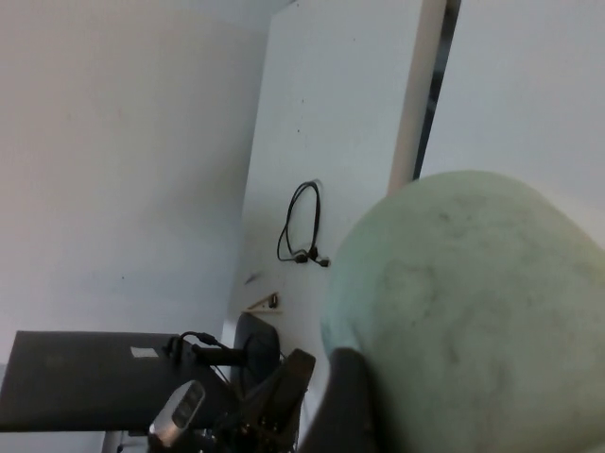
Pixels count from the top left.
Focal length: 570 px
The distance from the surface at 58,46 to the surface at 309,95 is 49 centimetres.
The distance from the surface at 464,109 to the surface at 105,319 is 89 centimetres.
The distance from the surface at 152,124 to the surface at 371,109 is 56 centimetres.
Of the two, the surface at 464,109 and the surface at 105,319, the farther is the surface at 105,319.
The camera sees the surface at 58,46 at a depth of 107 centimetres.
